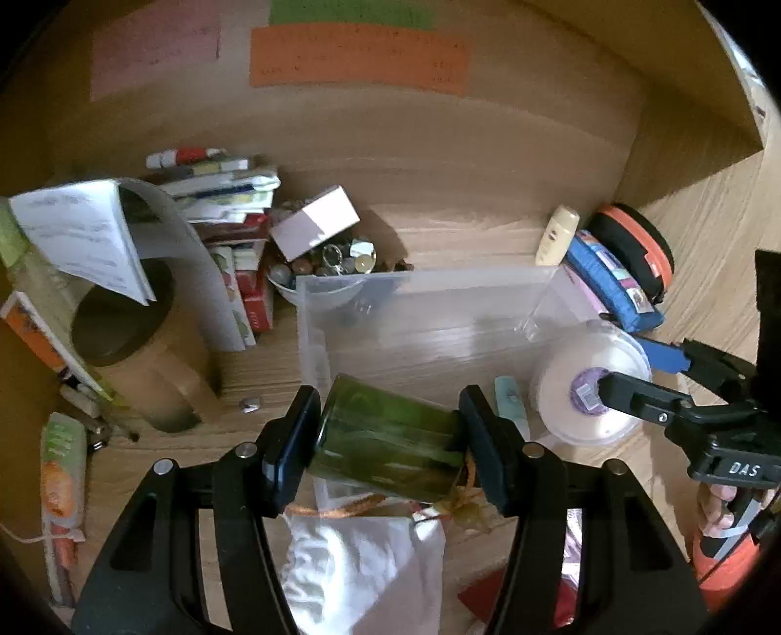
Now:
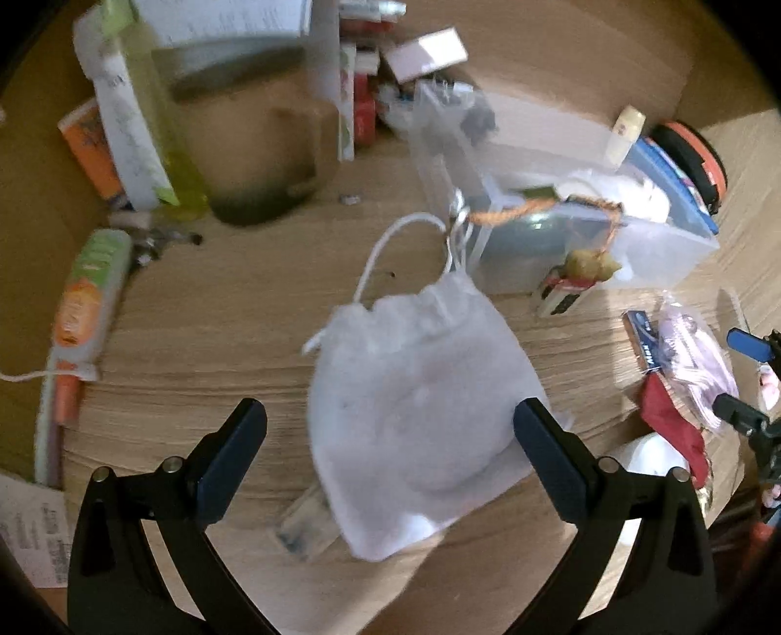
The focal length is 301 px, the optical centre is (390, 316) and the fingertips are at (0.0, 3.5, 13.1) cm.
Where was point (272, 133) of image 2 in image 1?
[163, 386]
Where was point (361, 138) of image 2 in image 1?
[259, 328]
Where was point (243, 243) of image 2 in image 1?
[169, 445]
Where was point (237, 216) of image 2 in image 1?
[159, 426]
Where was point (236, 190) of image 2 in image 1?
[149, 413]
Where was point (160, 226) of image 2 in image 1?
[103, 415]
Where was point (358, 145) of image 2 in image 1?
[258, 333]
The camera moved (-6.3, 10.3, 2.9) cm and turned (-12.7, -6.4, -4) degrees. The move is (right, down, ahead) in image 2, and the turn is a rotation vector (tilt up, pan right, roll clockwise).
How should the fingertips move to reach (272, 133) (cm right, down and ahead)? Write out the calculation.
Match in image 1: (163, 386)
Lens distortion: too large to triangulate
Estimated depth ≈ 13.8 cm
Right of the camera ≈ -6.7 cm
Down from the camera ≈ -10.4 cm
Offset = (right, down, depth) − fingertips = (-6.7, -10.4, 13.8) − (0.0, 3.5, 13.1) = (-6.7, -13.9, 0.7) cm
Between the fingers? no
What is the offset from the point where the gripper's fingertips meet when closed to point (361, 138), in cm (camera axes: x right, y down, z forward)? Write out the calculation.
Match in image 1: (259, 328)
Lens distortion: too large to triangulate
Estimated depth ≈ 23.1 cm
Right of the camera ≈ -2.6 cm
Down from the camera ≈ -15.7 cm
Offset = (right, down, depth) − fingertips = (-2.6, -15.7, 23.1) − (0.0, 3.5, 13.1) = (-2.6, -19.2, 10.0) cm
Between the fingers? no
